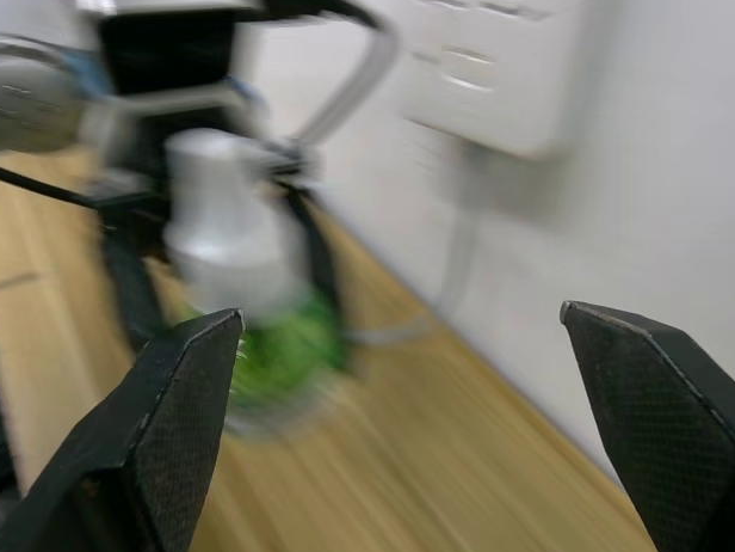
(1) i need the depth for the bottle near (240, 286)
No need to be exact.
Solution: 13 cm.
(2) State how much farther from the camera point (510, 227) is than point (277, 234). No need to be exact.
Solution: 16 cm.
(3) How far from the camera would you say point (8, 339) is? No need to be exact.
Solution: 36 cm.
